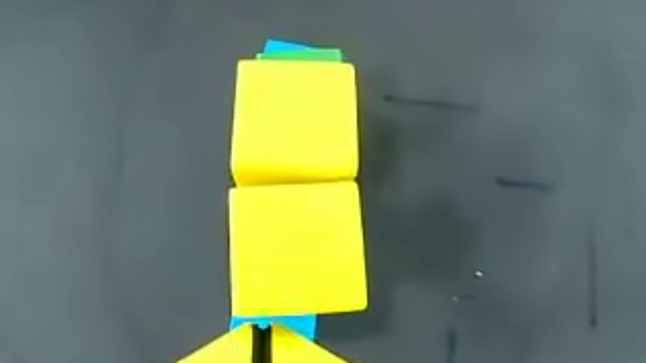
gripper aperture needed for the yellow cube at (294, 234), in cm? ~3.0 centimetres
